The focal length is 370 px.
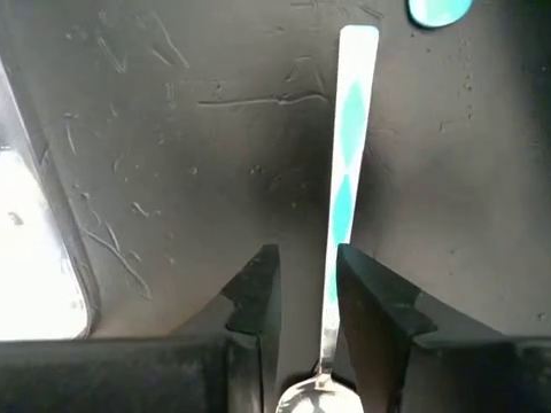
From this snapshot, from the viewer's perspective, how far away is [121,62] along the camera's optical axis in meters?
0.124

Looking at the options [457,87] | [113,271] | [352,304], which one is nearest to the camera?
[352,304]

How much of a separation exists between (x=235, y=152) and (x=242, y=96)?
0.018 m

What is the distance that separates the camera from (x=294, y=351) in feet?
0.476

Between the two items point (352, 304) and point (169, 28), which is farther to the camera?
point (169, 28)

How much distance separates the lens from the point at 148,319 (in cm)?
14.7

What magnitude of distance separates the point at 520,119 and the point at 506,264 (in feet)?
0.162

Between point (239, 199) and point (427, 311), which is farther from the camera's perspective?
point (239, 199)

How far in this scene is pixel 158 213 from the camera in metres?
0.136

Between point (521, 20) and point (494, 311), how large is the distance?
0.317 feet

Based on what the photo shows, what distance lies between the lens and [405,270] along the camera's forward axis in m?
0.134

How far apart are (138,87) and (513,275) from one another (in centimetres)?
14.5

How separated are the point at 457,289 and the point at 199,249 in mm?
95

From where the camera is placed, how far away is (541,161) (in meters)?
0.121

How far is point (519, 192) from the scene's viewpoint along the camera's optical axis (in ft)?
0.407

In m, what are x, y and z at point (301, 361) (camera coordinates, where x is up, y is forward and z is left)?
(-0.061, 0.146, -0.010)

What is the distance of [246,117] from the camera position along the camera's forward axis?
12.5cm

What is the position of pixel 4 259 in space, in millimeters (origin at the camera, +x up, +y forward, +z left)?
(-21, 144, 107)

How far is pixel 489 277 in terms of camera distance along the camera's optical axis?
0.432ft

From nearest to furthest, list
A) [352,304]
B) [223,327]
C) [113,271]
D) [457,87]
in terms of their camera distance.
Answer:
[223,327], [352,304], [457,87], [113,271]

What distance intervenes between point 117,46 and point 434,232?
124 mm

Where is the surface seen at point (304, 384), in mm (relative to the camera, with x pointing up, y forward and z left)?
(-71, 148, -12)

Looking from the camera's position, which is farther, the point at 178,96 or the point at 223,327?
the point at 178,96
